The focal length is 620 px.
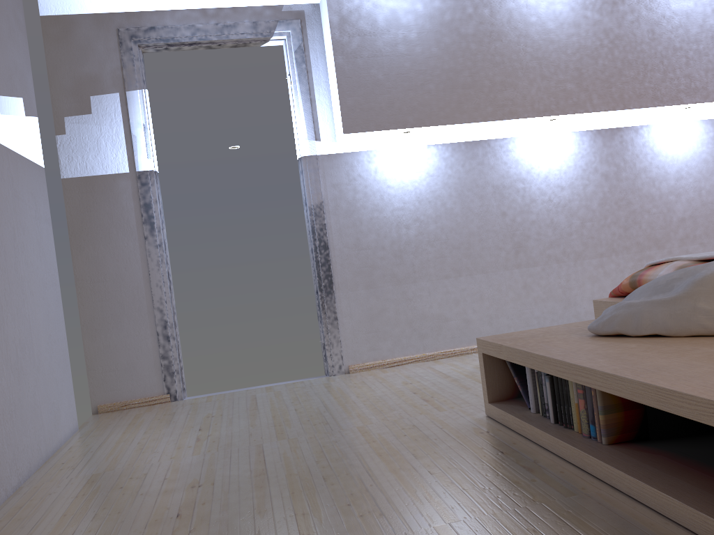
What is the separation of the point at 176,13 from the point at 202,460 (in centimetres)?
253

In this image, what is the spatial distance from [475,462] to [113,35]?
9.82 ft

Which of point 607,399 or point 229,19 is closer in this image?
point 607,399

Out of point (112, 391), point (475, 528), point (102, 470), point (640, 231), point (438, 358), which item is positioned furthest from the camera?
point (640, 231)

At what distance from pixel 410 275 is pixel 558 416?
6.01 feet

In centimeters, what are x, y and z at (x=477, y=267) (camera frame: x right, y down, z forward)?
(75, 0, 383)

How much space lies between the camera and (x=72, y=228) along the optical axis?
3.40 metres

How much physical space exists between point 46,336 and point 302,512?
66.1 inches

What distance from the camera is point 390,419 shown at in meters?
2.52

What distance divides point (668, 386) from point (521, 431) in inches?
32.3

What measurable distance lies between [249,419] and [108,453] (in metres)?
0.61

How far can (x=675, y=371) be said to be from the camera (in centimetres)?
147

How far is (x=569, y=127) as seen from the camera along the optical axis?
13.0ft

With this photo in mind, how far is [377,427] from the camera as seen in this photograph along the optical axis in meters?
2.43

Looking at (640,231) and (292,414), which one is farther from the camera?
(640,231)

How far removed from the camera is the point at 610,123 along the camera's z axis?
4.02m

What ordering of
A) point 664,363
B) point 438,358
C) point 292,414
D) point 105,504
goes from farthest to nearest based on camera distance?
point 438,358 → point 292,414 → point 105,504 → point 664,363

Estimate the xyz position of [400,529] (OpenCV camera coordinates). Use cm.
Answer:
(11, 64, 150)

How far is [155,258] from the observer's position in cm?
347

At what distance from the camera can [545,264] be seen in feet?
12.9

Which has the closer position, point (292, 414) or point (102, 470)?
point (102, 470)

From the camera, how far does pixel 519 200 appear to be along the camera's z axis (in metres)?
3.89

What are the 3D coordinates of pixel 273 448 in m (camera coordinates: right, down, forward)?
(-0.31, 0.68, 2.32)
